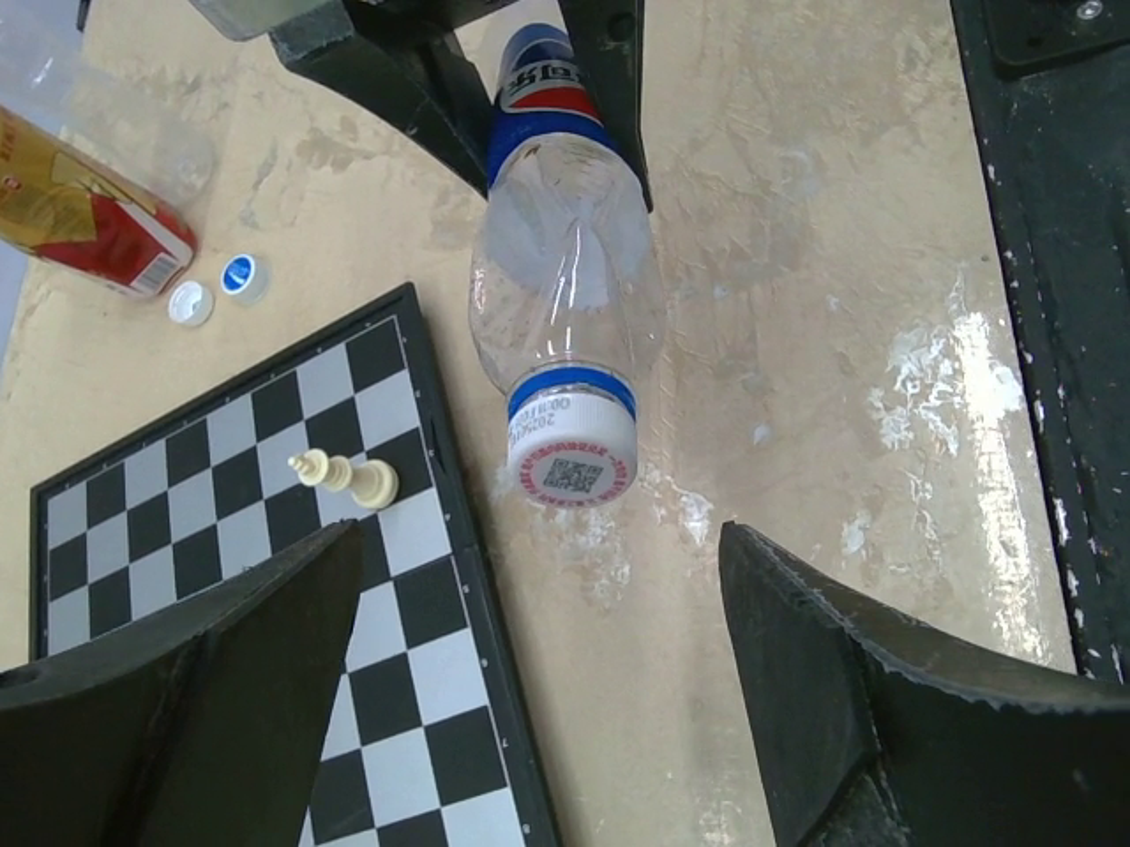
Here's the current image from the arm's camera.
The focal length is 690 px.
Horizontally in the photo, is the path from the white cap located at (x=574, y=436) to the chessboard located at (x=195, y=498) to the right or to the left?
left
Is the white cap located at (x=574, y=436) thinner than 5 cm in width? (Y/N)
Y
With the camera as the reference point, is the chessboard located at (x=195, y=498) closer or farther than the white cap located at (x=574, y=436)?
farther
